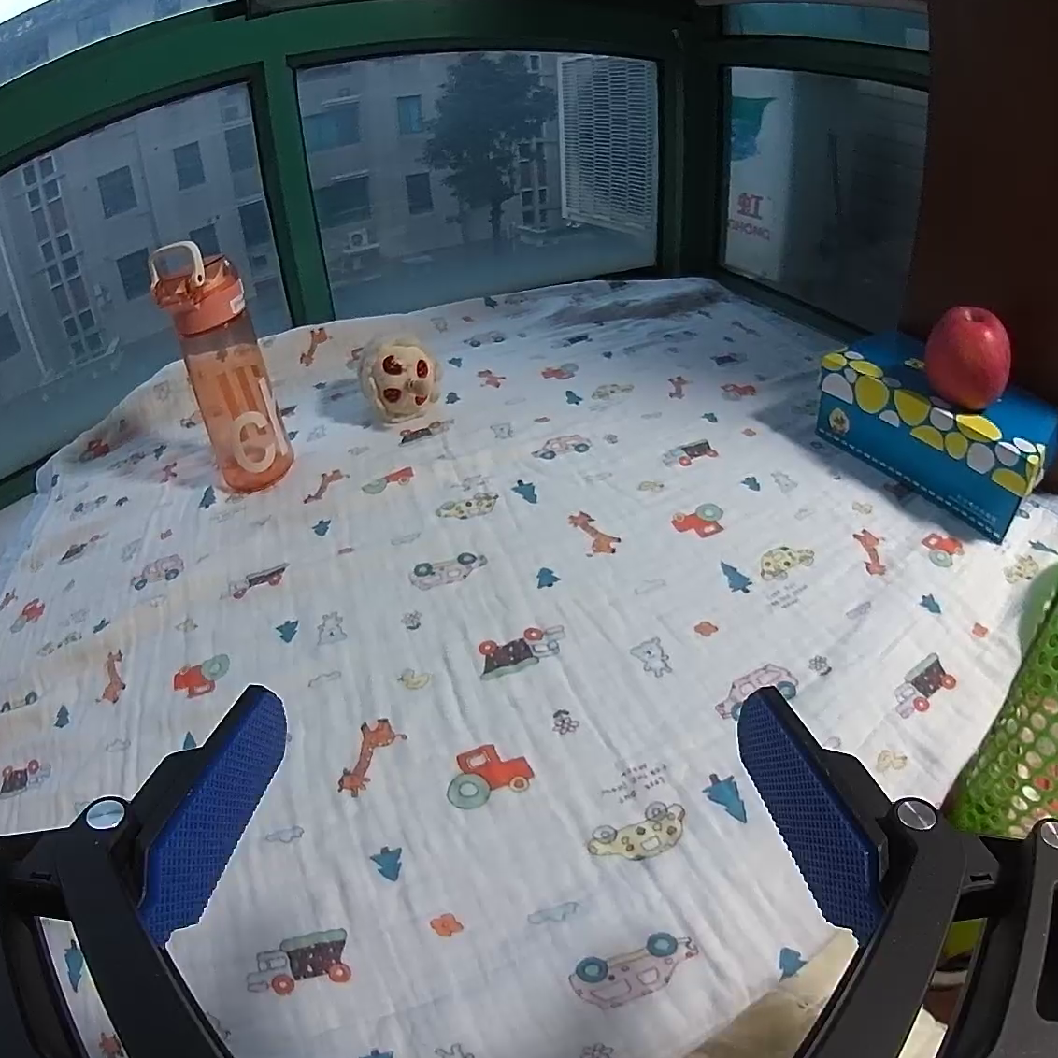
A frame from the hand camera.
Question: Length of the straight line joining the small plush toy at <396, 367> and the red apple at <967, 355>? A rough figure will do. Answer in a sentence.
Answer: The small plush toy at <396, 367> and the red apple at <967, 355> sit about 51 cm from each other.

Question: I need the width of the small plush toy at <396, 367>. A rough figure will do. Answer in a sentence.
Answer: The physical width of the small plush toy at <396, 367> comes out to 8 cm.

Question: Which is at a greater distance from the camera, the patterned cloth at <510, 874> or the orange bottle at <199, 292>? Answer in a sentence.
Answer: Between the orange bottle at <199, 292> and the patterned cloth at <510, 874>, the one that lies farther from the camera is the orange bottle.

